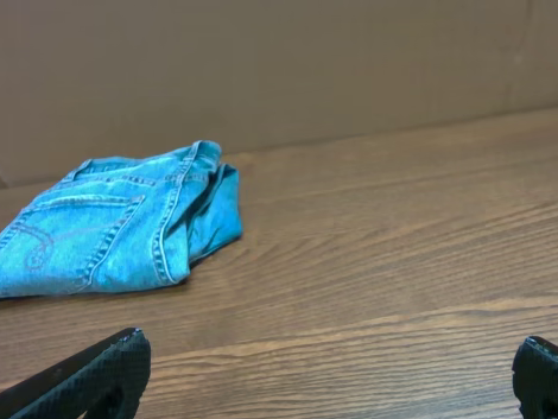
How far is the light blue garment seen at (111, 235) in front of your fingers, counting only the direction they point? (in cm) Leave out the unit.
25.9

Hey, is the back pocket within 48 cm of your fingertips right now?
Yes.

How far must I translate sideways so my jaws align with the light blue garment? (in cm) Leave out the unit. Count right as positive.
-22.1

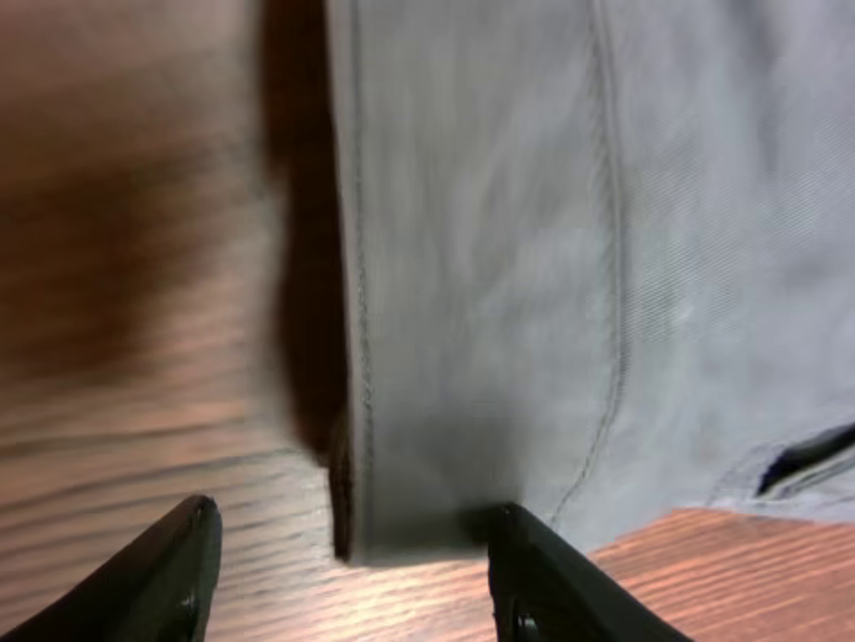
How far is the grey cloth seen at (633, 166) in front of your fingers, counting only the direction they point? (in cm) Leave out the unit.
5.2

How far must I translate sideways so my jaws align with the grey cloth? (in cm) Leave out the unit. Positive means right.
5.8

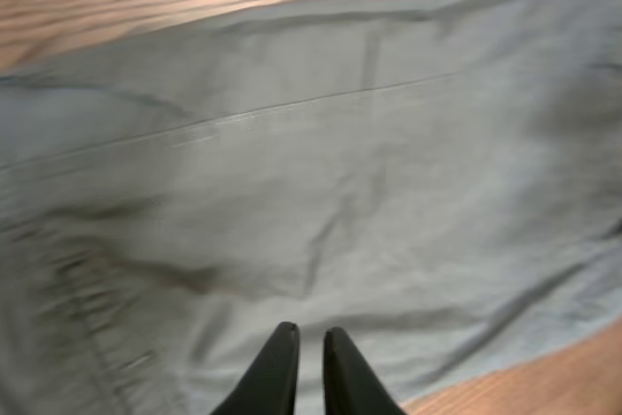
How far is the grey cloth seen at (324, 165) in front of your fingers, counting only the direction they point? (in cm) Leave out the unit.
15.8

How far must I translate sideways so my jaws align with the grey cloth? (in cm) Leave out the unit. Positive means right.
0.7

